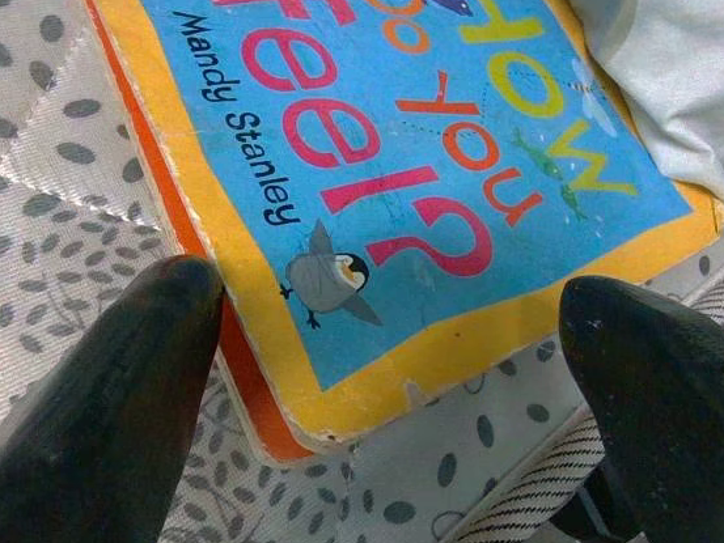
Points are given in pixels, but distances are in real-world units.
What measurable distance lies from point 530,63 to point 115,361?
152 mm

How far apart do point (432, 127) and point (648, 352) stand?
0.081 meters

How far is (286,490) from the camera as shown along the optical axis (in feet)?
0.378

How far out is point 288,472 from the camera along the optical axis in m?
0.116

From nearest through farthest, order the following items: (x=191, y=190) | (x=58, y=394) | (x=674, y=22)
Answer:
(x=58, y=394), (x=191, y=190), (x=674, y=22)

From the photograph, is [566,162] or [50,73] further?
[566,162]

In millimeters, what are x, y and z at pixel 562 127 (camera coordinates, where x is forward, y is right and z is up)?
(161, 61, 44)

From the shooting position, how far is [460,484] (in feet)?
0.425

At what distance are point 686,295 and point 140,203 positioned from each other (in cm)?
17.0

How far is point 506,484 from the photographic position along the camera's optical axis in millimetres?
133

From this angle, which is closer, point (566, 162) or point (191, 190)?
point (191, 190)

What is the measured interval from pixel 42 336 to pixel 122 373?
0.060 m

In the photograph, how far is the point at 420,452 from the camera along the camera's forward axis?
0.421 ft

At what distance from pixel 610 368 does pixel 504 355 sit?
38 millimetres

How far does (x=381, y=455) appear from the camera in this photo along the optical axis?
12.5 centimetres

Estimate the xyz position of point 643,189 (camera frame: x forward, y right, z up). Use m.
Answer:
(0.165, 0.088, 0.026)

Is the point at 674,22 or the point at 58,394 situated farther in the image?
the point at 674,22

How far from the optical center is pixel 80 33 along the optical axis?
132 millimetres

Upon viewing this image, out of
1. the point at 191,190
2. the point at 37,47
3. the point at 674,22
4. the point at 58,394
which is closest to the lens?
the point at 58,394

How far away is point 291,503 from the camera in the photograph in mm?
115

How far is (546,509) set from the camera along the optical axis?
0.130 m

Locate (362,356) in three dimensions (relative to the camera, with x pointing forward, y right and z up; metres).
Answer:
(0.107, 0.000, -0.017)
